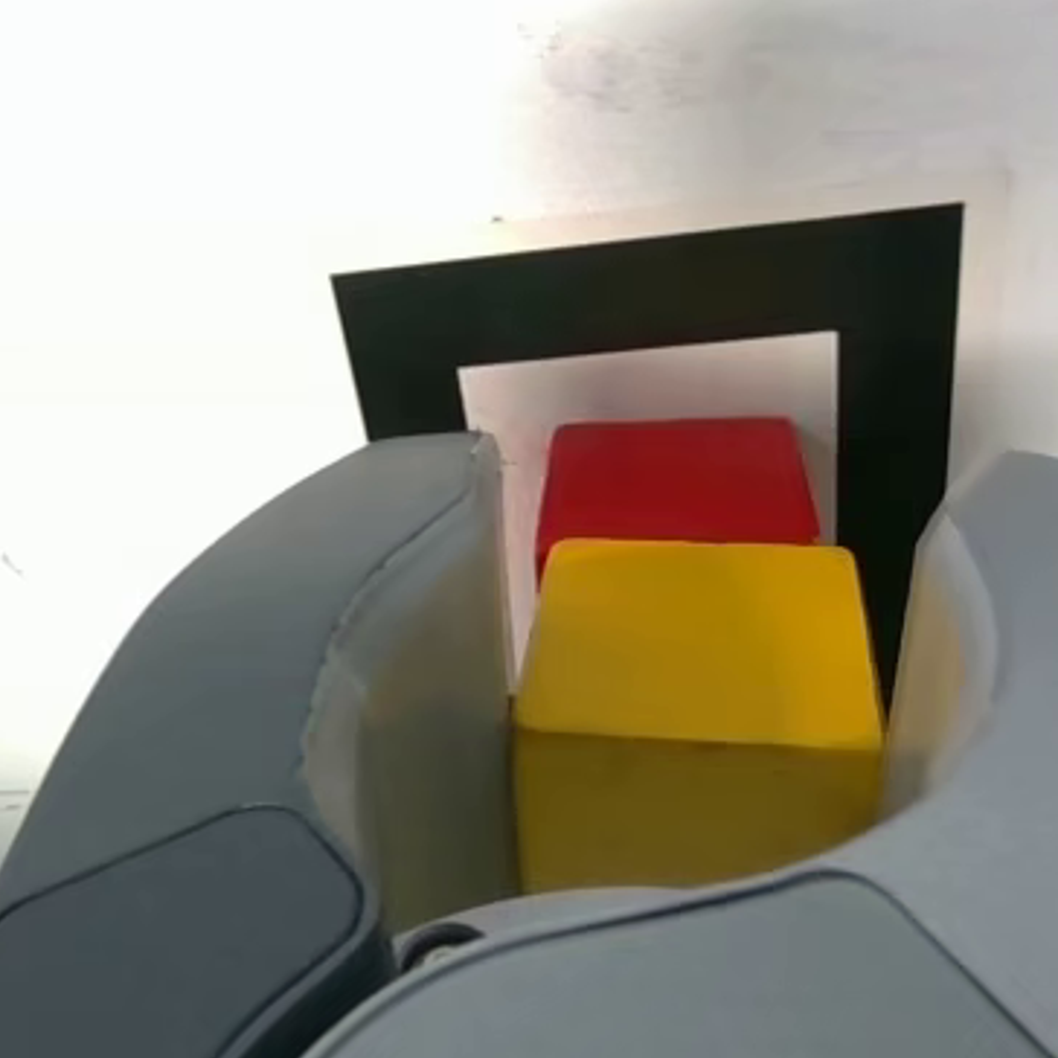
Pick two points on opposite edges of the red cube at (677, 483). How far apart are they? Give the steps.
True span: about 4.0 cm
Opposite edges: (541, 500), (806, 469)
Apparent span = sqrt((806 - 541)^2 + (500 - 469)^2) = 267 px
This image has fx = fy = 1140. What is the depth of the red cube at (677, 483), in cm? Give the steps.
Distance = focal length * true span / apparent span = 1140 * 4.0 / 267 = 17.1 cm
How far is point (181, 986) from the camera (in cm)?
6.5
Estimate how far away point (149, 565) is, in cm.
21.8
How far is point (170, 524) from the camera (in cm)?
21.2
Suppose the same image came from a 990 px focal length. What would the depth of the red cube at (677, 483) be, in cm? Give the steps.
Distance = focal length * true span / apparent span = 990 * 4.0 / 267 = 14.8 cm
